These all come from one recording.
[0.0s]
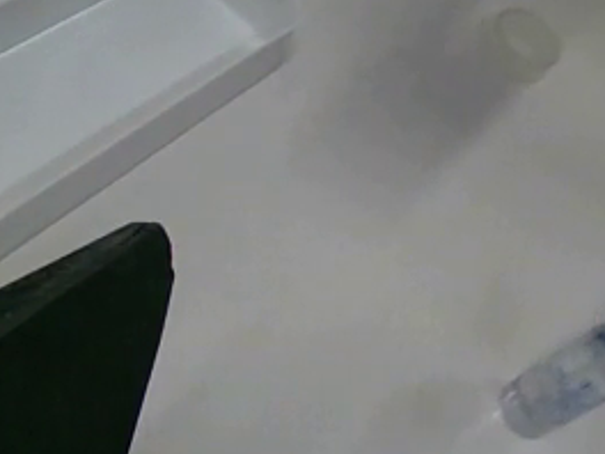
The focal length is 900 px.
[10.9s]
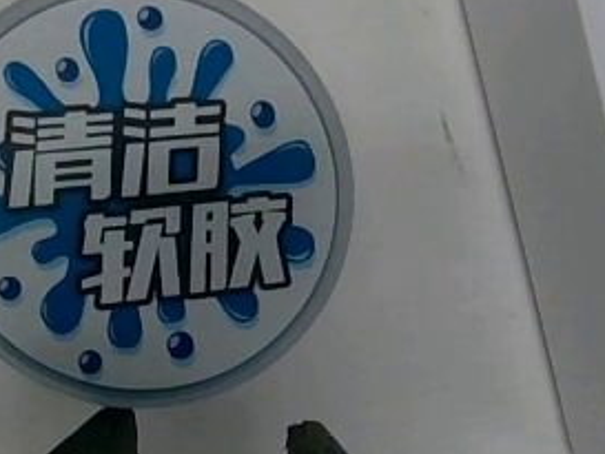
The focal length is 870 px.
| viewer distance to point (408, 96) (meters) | 0.214 |
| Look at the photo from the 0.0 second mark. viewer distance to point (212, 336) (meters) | 0.422 |
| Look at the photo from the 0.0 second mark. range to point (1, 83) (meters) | 0.444 |
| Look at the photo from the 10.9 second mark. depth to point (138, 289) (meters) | 0.173 |
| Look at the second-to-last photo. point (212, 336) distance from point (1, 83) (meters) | 0.156 |
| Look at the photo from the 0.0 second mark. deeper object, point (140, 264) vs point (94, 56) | point (94, 56) |
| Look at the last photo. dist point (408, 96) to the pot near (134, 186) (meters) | 0.073 |
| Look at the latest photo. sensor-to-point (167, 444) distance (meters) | 0.187 |
